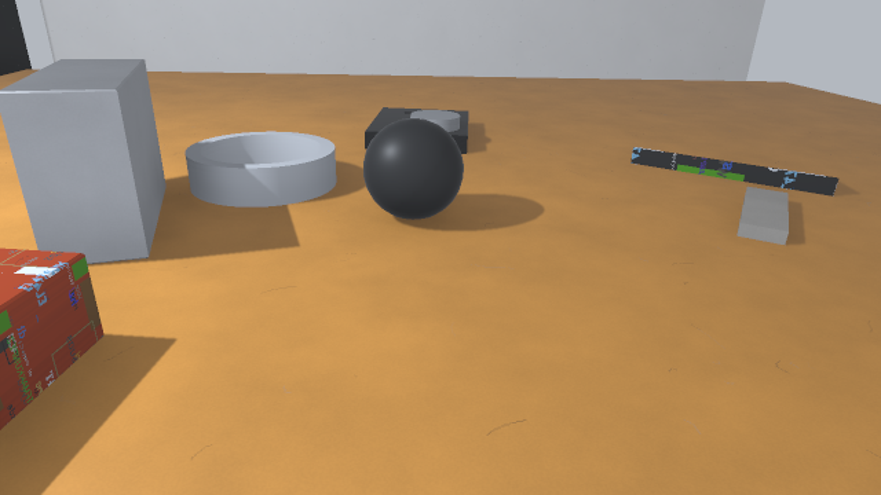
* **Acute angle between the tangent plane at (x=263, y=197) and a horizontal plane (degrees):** 90°
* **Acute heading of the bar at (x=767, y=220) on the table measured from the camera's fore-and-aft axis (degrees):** 28°
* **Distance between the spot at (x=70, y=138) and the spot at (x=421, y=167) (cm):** 15.7 cm
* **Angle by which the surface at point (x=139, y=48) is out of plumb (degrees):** 0°
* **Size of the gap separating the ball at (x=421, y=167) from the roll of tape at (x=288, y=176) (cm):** 3.9 cm
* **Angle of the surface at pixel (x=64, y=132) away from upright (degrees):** 0°
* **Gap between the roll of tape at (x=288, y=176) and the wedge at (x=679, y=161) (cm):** 23.3 cm
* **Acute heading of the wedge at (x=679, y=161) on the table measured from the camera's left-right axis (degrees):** 30°
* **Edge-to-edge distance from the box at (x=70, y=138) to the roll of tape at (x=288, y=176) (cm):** 1.5 cm
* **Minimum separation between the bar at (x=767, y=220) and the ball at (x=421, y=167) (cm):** 15.7 cm
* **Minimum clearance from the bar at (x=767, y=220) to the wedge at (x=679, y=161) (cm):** 4.0 cm
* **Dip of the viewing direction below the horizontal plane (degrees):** 24°
